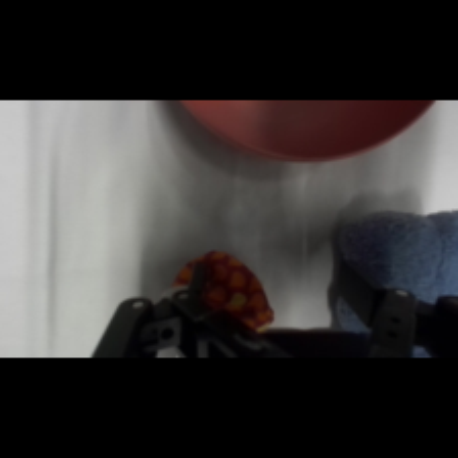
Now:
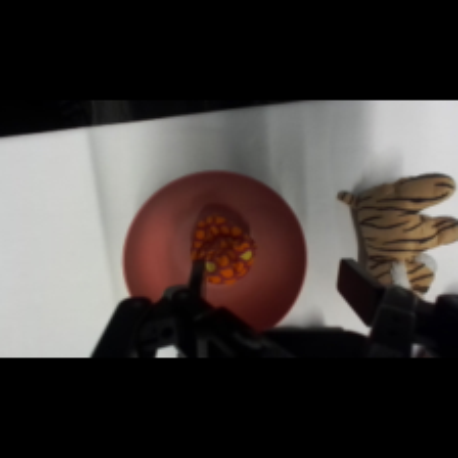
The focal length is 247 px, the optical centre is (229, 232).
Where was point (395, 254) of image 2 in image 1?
out of view
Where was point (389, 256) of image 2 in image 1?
out of view
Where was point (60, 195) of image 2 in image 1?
out of view
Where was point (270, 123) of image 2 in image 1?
out of view
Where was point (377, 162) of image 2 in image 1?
out of view
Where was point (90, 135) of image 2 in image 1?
out of view
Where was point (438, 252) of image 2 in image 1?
out of view
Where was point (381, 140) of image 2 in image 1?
out of view
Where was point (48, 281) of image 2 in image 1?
out of view
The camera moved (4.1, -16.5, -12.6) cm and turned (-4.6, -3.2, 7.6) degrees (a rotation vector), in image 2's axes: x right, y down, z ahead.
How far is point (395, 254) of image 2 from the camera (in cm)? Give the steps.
In image 1: out of view, so can't triangulate
Depth ≈ 25.2 cm
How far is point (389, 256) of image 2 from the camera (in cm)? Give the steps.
In image 1: out of view, so can't triangulate
Depth ≈ 25.7 cm
